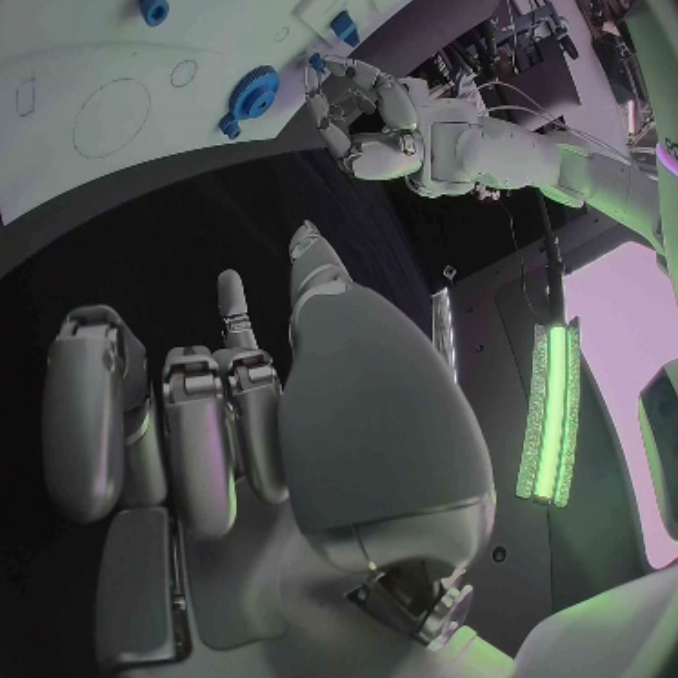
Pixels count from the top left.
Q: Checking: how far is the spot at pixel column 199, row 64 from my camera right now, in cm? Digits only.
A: 12
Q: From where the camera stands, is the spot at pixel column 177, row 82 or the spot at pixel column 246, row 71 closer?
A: spot at pixel column 177, row 82
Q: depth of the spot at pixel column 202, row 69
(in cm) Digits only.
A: 13
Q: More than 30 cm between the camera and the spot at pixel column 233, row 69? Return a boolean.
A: False
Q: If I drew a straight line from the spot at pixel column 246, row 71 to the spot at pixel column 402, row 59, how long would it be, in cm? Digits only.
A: 43
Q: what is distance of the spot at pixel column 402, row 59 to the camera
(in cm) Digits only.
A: 39
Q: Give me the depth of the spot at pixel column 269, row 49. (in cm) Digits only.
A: 16
